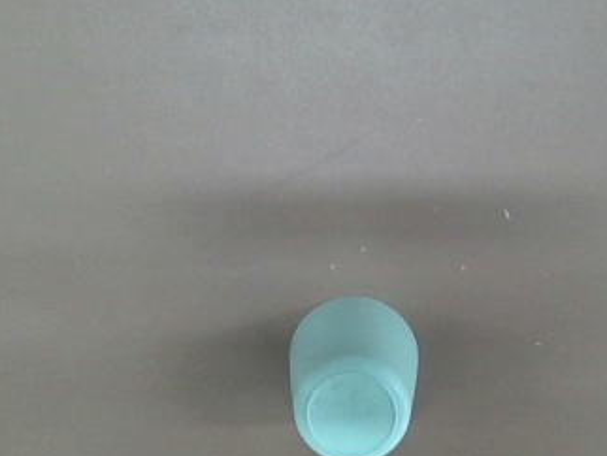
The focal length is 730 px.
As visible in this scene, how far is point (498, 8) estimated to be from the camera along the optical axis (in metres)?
0.392

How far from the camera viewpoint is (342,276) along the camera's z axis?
0.424m

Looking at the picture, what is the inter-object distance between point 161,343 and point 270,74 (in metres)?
0.170

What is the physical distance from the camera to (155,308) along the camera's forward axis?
435 mm

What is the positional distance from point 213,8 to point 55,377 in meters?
0.237

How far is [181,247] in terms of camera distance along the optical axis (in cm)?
42.8

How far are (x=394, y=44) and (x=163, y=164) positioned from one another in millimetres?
146

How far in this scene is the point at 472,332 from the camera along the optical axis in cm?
42.4

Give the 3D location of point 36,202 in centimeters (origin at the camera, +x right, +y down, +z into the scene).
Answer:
(-15.3, -1.4, 43.0)

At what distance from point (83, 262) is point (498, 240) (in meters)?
0.241

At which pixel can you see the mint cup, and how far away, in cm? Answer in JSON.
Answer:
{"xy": [353, 379], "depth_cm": 34.4}

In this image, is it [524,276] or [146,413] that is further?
[146,413]

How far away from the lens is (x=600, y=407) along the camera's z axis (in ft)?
1.396

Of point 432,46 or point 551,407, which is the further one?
point 551,407

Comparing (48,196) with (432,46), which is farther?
(48,196)

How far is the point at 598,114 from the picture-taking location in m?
0.397

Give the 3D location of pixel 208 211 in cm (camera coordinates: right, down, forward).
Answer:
(-5.4, -0.9, 42.3)

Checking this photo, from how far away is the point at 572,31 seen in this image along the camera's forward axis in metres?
0.391
